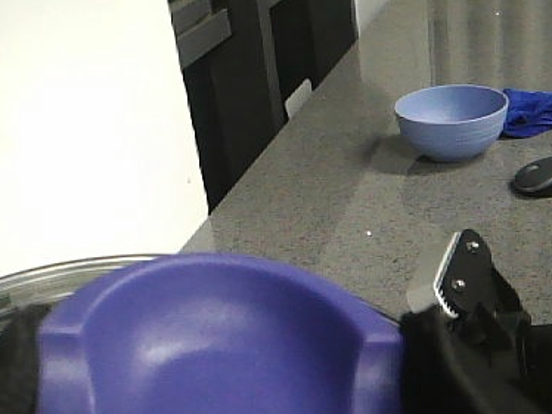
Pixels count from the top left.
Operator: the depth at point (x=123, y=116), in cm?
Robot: 73.7 centimeters
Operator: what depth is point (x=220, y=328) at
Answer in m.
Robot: 0.111 meters
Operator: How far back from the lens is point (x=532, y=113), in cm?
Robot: 102.5 centimeters
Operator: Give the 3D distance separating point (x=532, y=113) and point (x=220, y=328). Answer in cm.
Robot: 99.5 centimeters
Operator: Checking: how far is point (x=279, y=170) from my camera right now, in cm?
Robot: 101.8 centimeters
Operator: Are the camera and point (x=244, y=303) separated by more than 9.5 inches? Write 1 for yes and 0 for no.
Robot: 0
